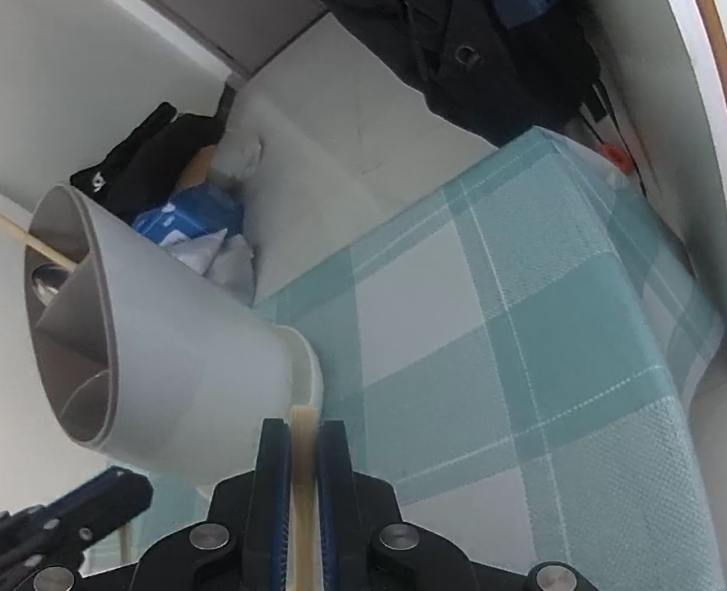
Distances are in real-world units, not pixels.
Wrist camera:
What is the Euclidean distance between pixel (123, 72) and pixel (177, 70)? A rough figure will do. 36 cm
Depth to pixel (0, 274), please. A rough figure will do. 104 cm
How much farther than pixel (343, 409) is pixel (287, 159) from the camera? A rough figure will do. 127 cm
